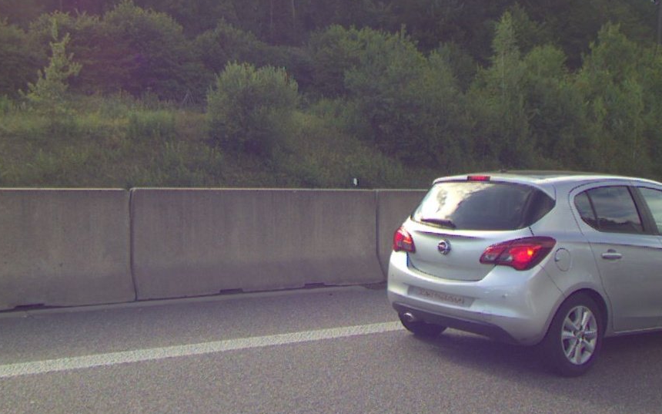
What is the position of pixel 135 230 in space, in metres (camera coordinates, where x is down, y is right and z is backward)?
(0.25, -2.16, -8.17)

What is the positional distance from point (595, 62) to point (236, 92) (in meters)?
36.0

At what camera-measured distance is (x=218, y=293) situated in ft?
27.9

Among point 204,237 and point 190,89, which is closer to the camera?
point 204,237

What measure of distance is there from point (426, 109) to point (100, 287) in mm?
34691

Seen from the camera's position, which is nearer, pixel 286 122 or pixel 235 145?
pixel 235 145

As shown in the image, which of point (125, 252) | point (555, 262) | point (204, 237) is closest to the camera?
point (555, 262)

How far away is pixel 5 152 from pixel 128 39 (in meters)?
15.2

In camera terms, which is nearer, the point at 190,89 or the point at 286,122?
the point at 286,122

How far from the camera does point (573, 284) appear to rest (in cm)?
623

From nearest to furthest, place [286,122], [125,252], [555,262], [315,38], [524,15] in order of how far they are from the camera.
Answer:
1. [555,262]
2. [125,252]
3. [286,122]
4. [315,38]
5. [524,15]

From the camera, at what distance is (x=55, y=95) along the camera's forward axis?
1413 inches

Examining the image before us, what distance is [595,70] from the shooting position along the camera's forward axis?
179ft

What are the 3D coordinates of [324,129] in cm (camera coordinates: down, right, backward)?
(-390, -41, -3970)

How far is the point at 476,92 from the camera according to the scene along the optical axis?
43.8 metres

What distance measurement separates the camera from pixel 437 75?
42502 mm

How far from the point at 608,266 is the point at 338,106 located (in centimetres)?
3720

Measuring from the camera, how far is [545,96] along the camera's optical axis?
158 feet

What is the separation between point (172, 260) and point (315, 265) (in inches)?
78.1

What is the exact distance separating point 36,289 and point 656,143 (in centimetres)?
5507

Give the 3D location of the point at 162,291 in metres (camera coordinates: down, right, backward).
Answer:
(0.90, -1.88, -8.29)

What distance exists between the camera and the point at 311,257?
9.59 m

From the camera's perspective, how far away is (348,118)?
41.3 metres
